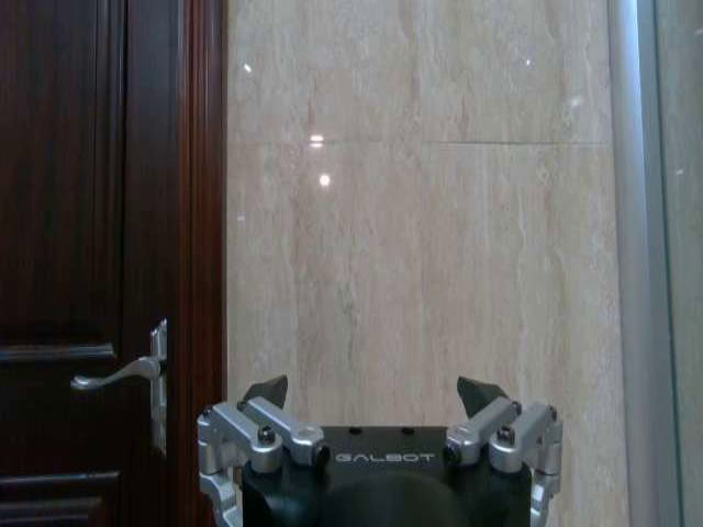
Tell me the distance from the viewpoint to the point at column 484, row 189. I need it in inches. I'd estimate 16.2 inches.
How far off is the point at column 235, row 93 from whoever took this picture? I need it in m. 0.410 meters from the camera.
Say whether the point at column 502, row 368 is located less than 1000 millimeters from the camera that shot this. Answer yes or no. Yes.
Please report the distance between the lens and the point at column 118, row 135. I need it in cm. It's 49.7 centimeters away.
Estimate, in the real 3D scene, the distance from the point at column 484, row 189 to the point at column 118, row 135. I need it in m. Roughly 0.503 meters.
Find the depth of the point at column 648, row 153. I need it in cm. Depth: 39.2 centimeters.
